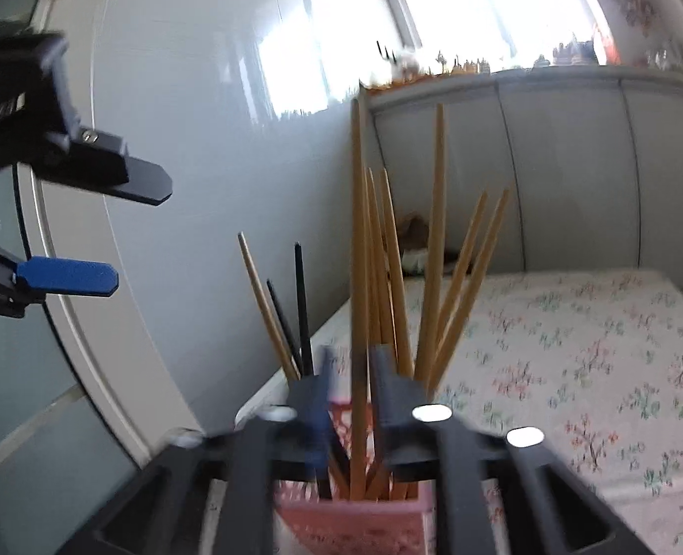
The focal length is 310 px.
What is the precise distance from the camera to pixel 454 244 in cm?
89.7

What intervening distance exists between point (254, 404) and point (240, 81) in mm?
533

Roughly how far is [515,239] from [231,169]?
0.767 m

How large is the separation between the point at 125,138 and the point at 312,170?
15.84 inches

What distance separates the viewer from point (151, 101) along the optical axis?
0.321 meters

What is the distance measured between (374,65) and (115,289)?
1150mm

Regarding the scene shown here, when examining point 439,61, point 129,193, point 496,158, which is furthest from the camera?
point 439,61

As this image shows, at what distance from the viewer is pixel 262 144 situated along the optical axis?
51.2 cm

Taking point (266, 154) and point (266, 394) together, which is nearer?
point (266, 394)

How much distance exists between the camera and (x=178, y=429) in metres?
0.239

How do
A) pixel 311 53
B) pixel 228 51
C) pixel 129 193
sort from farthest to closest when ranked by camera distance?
pixel 311 53
pixel 228 51
pixel 129 193

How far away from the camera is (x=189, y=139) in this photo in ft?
1.264

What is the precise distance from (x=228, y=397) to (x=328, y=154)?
0.556 m

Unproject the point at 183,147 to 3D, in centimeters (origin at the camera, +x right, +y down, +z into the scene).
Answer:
(-23.5, -19.0, 37.7)

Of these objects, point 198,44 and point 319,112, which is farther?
point 319,112

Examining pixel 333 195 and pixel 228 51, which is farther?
pixel 333 195

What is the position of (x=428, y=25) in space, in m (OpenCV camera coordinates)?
(0.444, -1.357, 1.168)

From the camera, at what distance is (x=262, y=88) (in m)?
0.503

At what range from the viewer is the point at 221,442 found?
70 mm

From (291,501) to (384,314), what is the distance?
0.323ft

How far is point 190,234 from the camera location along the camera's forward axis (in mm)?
396

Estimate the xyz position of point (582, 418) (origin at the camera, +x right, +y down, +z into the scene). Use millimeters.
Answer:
(204, 120, 178)

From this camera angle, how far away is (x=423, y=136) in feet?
2.695
